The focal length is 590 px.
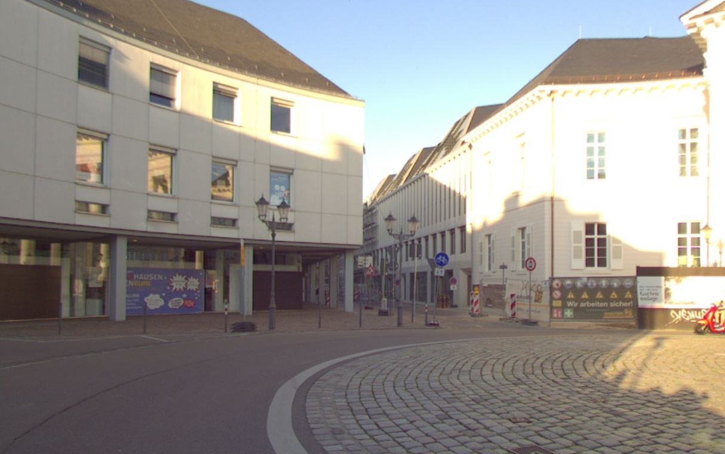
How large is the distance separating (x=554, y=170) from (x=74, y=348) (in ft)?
92.5

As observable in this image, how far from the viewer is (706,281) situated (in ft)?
76.6

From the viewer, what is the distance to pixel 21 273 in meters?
24.3

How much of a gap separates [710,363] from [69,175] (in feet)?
72.0

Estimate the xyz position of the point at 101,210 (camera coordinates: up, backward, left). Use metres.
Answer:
(0.60, -24.60, 10.57)

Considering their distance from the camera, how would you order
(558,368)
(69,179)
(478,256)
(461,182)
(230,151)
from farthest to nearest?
(461,182) → (478,256) → (230,151) → (69,179) → (558,368)

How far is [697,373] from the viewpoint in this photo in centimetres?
828

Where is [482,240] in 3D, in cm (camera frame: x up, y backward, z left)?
(-95, -4377, -894)

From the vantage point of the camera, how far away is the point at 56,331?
2127cm

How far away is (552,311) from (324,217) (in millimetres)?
13003

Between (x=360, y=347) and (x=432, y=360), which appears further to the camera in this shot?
(x=360, y=347)

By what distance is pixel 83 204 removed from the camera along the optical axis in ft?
77.0

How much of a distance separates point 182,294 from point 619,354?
23.5 m

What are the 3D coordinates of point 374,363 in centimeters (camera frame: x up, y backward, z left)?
(-242, -1068, -23)

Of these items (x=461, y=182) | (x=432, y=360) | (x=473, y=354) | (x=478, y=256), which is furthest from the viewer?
(x=461, y=182)

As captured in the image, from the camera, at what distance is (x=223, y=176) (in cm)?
2902

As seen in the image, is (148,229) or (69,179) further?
(148,229)

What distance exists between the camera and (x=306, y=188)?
31597 mm

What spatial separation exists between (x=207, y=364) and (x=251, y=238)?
18826 millimetres

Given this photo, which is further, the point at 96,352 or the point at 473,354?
the point at 96,352

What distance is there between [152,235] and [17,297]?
561 cm

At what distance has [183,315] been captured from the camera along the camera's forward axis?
30.1 metres

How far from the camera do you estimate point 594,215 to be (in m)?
34.4
